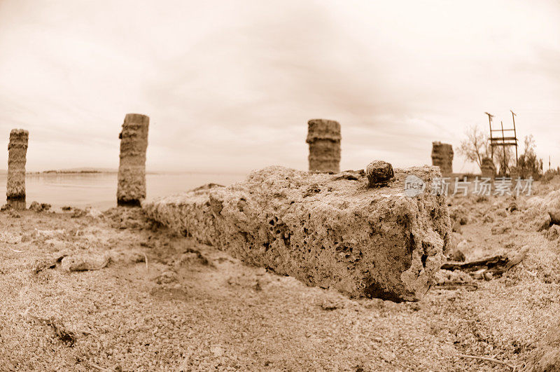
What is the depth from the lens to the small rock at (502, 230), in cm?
581.2
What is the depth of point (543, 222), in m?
5.22
